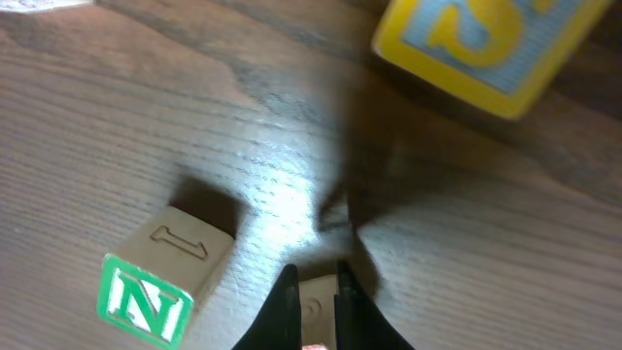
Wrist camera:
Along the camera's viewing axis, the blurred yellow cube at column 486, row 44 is 2.1 inches out.
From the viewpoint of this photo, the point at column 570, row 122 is 3.3 inches away.
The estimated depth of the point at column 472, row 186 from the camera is 3.7 inches.
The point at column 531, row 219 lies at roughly 3.7 inches from the camera.
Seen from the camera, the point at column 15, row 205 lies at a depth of 5.3 inches.
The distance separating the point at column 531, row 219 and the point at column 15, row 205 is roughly 7.8 inches.
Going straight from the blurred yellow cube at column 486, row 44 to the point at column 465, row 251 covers 2.8 inches.
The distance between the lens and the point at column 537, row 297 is 4.1 inches.
